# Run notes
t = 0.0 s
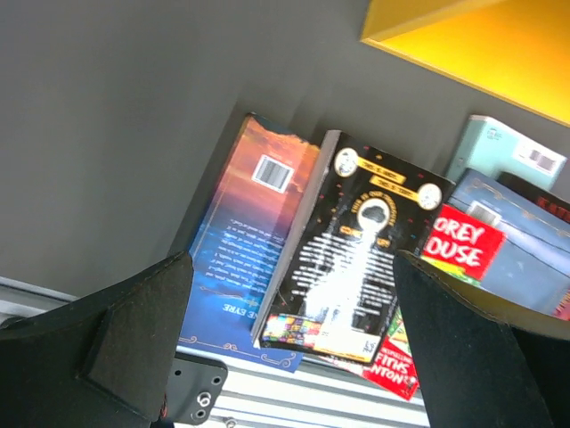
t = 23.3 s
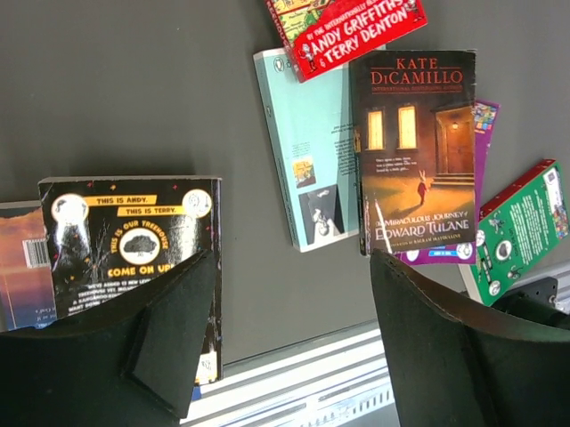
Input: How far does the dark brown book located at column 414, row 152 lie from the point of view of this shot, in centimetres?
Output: 34.7 centimetres.
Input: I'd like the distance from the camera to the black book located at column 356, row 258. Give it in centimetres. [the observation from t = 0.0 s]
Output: 31.5 centimetres.
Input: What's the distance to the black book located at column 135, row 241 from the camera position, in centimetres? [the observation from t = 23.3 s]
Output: 27.4 centimetres.
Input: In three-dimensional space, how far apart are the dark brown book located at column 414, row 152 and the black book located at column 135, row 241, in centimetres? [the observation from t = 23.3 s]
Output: 27.1 centimetres.
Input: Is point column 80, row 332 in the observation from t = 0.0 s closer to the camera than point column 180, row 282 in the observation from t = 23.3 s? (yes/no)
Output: Yes.
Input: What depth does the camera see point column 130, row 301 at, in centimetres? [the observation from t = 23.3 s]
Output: 9.0 centimetres.
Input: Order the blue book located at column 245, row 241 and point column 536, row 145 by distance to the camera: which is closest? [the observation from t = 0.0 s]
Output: The blue book located at column 245, row 241.
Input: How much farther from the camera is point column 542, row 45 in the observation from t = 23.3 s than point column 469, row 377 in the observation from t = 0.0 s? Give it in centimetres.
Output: 36.7 centimetres.
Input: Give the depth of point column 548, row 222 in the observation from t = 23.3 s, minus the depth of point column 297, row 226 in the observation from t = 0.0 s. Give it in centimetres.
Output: 22.0 centimetres.
